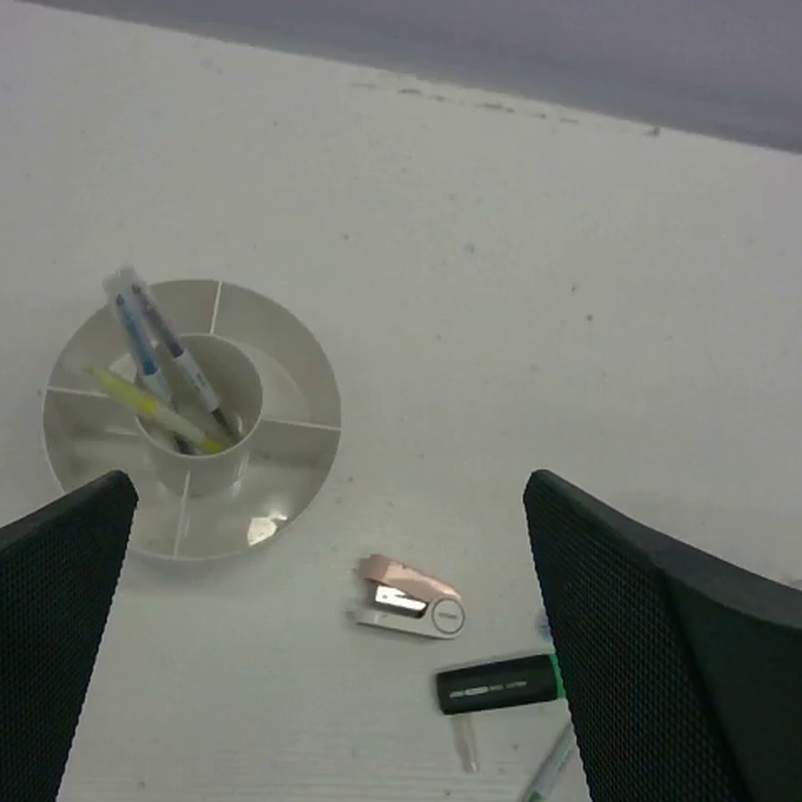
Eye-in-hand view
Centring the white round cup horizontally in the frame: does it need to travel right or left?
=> right
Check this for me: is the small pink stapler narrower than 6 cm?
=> yes
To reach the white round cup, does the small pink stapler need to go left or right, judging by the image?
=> left
